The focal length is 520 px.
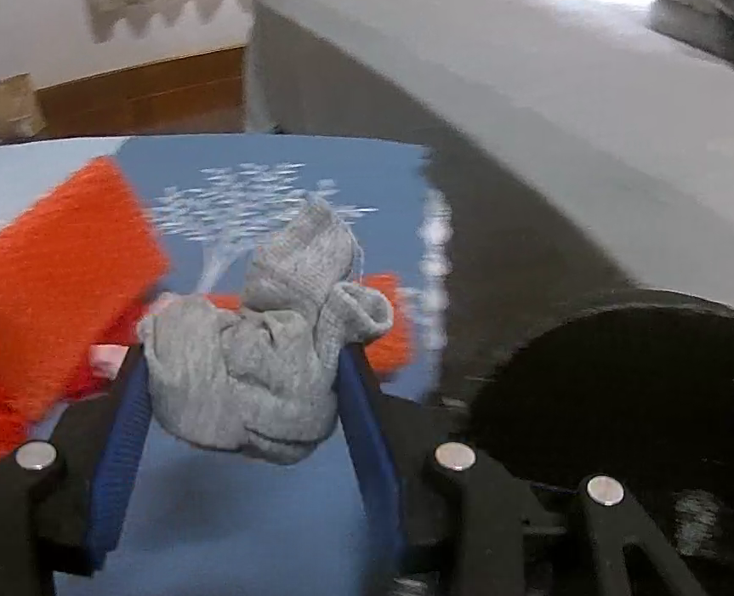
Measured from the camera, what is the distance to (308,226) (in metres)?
0.14

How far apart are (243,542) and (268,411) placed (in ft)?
0.48

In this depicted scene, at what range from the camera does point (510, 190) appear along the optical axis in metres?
0.65

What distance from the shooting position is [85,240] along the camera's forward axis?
270 millimetres

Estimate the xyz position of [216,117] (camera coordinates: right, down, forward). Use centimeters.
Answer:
(-58.7, -71.9, 192.4)

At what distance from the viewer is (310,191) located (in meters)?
0.45

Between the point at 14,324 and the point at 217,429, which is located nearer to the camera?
the point at 217,429

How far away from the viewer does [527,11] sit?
4.107 ft

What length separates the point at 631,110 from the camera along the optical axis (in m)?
0.72

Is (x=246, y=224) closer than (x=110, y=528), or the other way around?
(x=110, y=528)

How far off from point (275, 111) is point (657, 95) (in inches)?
48.32

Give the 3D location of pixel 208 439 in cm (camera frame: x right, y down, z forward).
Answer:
(-3.4, 3.3, 11.1)

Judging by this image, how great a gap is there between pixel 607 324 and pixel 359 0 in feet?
4.26

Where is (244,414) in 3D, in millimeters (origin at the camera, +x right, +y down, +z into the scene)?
(-26, 26, 112)

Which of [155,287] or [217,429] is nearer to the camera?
[217,429]

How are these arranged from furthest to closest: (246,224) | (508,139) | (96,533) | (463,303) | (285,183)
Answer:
(463,303) > (508,139) > (285,183) > (246,224) > (96,533)

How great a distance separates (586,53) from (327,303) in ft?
3.63

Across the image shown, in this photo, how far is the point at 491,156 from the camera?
667mm

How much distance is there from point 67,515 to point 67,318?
9.64 inches

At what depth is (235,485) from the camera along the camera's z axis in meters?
0.25

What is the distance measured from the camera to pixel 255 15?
156.8 centimetres

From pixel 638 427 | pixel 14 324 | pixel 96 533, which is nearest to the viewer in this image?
pixel 96 533

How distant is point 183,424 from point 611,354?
29.3 cm
